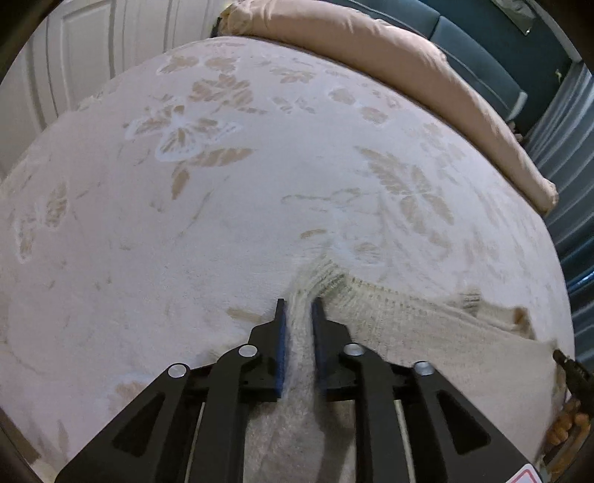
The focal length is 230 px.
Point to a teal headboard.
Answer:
[482,55]

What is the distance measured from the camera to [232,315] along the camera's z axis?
0.379 feet

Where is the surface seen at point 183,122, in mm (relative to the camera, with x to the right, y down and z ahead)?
(-110, -123, 175)

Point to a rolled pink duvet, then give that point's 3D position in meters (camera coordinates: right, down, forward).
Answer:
(390, 62), at (0.266, -0.543, 0.461)

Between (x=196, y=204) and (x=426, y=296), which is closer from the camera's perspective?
(x=196, y=204)

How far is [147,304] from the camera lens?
0.101 m

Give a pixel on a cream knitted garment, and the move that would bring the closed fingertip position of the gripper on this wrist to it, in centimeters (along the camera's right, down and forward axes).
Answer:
(426, 327), offset (9.2, 2.0, 0.9)

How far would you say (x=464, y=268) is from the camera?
0.659 ft

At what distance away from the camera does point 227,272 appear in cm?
12.6

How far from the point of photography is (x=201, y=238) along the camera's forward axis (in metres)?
0.130

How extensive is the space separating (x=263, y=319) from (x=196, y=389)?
61 mm

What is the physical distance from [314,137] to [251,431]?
250mm

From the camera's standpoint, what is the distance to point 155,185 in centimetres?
13.5

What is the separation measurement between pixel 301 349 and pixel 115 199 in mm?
155

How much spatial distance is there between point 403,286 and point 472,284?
109 mm

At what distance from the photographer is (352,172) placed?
0.686 feet

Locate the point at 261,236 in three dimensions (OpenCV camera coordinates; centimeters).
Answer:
(-2.3, -0.9, 14.4)

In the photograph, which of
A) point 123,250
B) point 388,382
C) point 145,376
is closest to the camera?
point 388,382

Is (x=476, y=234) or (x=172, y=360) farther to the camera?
(x=476, y=234)

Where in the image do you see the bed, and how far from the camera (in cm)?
(222, 222), 14.0 cm

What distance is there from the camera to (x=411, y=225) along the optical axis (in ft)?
0.664
